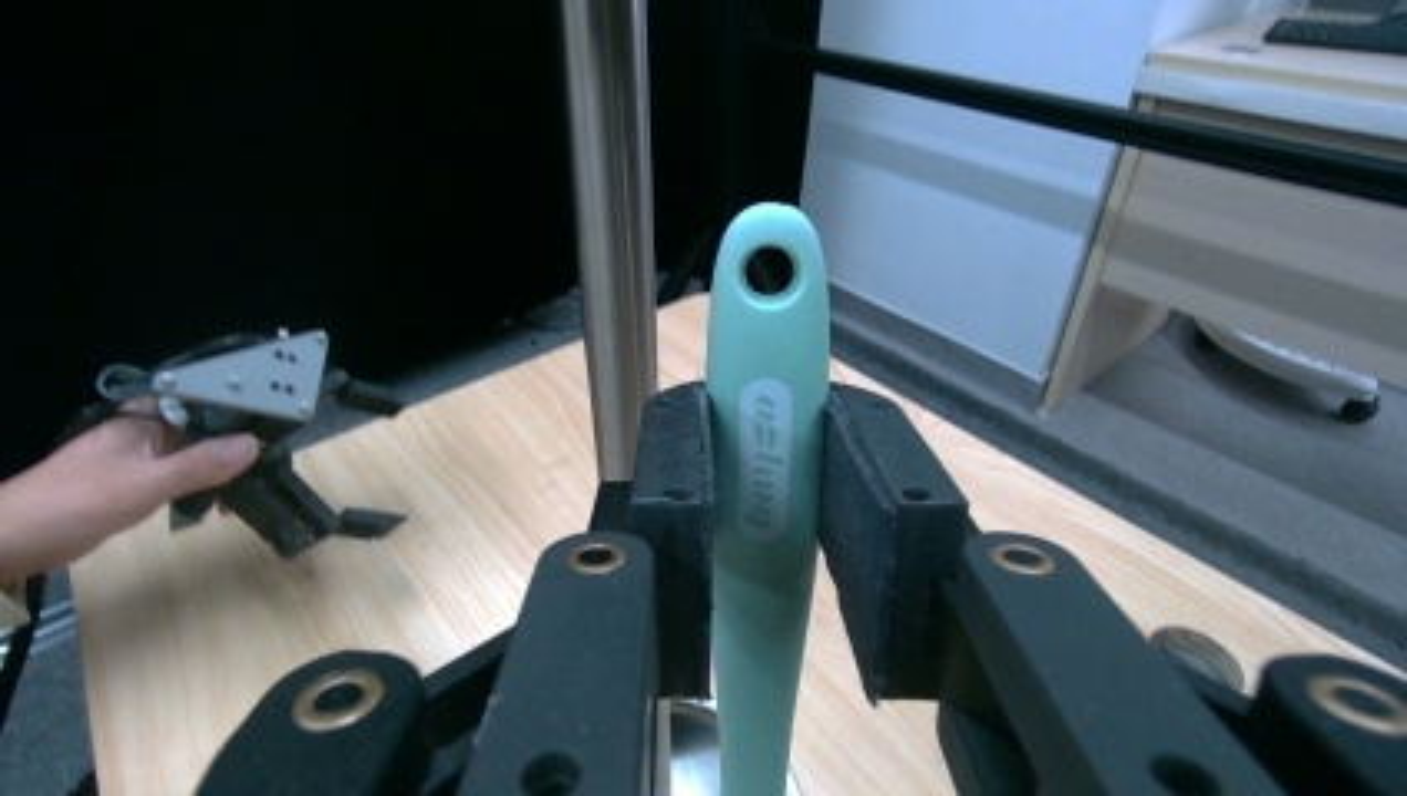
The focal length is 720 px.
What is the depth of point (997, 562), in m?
0.068
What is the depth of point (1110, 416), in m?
1.627
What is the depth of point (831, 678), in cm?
42.1
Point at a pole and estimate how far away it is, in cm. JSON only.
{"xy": [605, 233], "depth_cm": 16.2}
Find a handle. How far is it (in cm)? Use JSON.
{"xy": [764, 412], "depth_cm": 9.9}
